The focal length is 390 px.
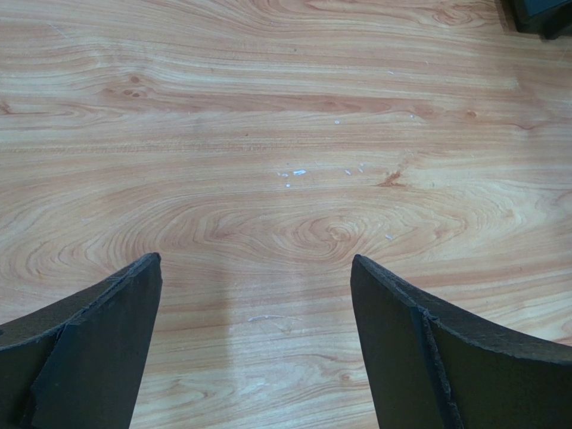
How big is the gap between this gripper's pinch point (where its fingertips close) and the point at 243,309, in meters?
0.094

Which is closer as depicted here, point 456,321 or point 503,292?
point 456,321

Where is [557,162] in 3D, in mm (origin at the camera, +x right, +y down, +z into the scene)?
(245, -47, 367)

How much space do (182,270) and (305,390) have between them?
0.104 metres

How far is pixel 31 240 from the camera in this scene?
20.3cm

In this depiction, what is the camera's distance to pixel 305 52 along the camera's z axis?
30.2 centimetres

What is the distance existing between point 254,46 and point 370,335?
236mm

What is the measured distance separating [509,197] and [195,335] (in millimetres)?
277

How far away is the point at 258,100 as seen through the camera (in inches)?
10.89

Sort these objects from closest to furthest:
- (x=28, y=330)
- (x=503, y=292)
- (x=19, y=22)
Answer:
(x=28, y=330), (x=19, y=22), (x=503, y=292)

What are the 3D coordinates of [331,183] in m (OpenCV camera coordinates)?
(0.032, -0.022, 0.279)

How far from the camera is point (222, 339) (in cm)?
22.5

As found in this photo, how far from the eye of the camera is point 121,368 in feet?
0.337

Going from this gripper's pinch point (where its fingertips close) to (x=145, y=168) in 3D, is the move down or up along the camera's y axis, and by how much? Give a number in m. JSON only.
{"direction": "up", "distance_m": 0.049}

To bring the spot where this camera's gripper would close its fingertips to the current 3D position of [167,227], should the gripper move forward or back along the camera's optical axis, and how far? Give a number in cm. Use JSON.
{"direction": "forward", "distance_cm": 8.2}

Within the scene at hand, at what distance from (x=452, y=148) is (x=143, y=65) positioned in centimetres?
24.7

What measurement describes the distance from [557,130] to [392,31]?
0.604 ft

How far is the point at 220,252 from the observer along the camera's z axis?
0.782 ft

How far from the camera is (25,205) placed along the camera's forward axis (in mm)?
206

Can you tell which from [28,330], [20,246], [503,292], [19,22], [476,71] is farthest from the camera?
[476,71]

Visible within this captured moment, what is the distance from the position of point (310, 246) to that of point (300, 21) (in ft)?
0.596

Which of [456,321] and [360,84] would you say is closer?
[456,321]

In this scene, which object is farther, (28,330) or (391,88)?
(391,88)

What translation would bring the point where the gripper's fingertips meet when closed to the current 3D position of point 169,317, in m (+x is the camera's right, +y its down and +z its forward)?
(-0.055, 0.039, 0.069)

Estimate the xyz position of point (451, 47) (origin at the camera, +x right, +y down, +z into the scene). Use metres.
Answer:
(0.148, -0.150, 0.360)

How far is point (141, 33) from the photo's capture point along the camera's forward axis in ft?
0.849

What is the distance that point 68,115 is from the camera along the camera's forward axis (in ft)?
0.747
